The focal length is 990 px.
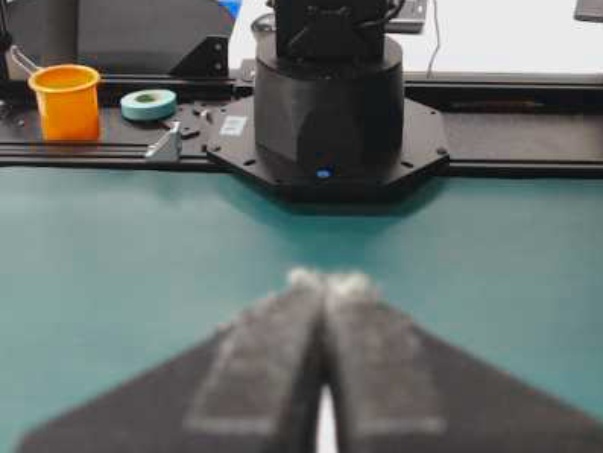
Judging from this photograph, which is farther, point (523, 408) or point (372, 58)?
point (372, 58)

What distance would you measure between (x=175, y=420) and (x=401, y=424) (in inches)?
0.81

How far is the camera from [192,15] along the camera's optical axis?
1660mm

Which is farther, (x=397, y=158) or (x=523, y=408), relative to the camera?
(x=397, y=158)

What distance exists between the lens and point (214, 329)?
0.614 metres

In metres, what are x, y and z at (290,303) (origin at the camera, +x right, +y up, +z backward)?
(-0.001, -0.011, -0.139)

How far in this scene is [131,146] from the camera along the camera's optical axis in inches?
33.18

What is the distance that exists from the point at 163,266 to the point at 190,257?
2.1cm

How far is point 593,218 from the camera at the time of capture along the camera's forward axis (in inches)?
29.78

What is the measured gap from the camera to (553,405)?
0.302 ft

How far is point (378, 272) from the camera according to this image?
2.245 ft

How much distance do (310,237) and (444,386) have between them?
62.5 centimetres

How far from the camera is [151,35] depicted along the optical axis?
5.177 ft

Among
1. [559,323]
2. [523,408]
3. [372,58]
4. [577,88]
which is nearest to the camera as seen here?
[523,408]

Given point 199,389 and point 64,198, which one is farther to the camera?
point 64,198

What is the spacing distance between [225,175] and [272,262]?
137mm

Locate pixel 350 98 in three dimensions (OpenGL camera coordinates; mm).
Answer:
(36, 95, -732)

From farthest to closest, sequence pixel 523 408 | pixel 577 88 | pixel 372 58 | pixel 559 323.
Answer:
1. pixel 577 88
2. pixel 372 58
3. pixel 559 323
4. pixel 523 408

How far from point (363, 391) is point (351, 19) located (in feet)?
2.065

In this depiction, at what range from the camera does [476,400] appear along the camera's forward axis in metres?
0.094

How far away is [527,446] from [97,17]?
5.407ft

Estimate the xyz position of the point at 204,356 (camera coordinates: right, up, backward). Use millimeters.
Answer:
(-11, -15, -113)

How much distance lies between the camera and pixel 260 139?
0.803 meters
